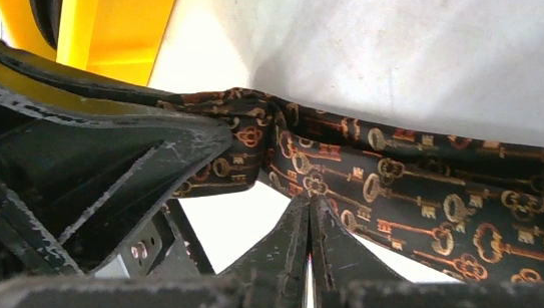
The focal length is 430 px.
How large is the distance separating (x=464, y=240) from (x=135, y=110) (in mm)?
117

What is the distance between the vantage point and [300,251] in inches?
3.75

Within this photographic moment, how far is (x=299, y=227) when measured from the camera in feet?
0.357

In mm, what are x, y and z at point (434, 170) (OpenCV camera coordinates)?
(56, 6, 145)

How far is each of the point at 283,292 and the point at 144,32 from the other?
0.223 meters

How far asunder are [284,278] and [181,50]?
21.0 cm

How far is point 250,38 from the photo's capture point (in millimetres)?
212

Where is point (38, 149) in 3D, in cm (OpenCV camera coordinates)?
(-6.7, -0.1, 13.1)

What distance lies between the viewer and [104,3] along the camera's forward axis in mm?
223

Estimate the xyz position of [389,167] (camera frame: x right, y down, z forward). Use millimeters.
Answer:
(43, 5, 153)

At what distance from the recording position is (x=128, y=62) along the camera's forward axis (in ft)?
0.851

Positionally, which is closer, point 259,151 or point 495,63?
point 495,63

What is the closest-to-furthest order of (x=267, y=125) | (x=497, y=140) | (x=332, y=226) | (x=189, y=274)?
(x=332, y=226)
(x=497, y=140)
(x=267, y=125)
(x=189, y=274)

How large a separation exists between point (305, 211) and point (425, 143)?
0.051 metres

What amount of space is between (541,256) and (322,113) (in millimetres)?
96

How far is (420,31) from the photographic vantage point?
143mm

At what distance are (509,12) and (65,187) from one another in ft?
0.485

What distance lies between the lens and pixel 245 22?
0.212 meters

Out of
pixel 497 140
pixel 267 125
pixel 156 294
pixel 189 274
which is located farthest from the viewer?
pixel 189 274

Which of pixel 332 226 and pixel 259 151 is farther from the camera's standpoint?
pixel 259 151

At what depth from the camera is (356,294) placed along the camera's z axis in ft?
0.109

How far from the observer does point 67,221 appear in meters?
0.144

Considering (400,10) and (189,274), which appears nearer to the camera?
(400,10)
